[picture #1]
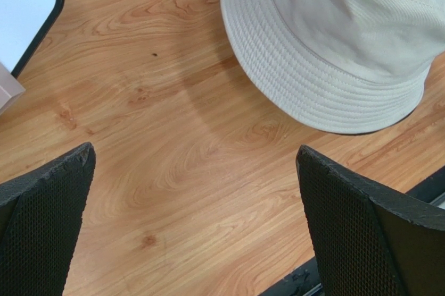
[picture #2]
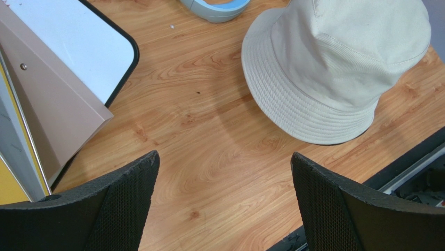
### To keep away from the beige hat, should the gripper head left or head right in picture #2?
Left.

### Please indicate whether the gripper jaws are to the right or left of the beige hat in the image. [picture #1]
Left.

